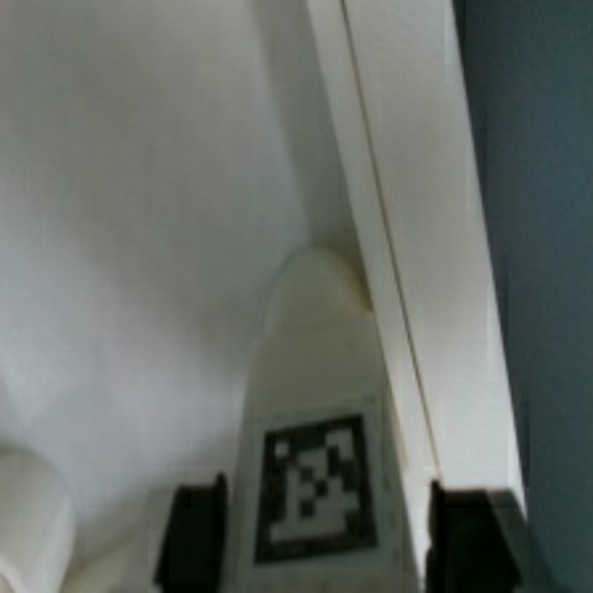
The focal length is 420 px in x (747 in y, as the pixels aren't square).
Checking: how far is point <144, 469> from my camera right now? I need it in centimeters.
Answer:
15.1 centimetres
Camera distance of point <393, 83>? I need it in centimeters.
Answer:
9.1 centimetres
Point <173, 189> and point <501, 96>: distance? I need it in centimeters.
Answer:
9.7 centimetres
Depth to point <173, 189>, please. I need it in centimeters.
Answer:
12.7 centimetres
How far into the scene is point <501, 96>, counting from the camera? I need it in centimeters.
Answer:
11.9 centimetres
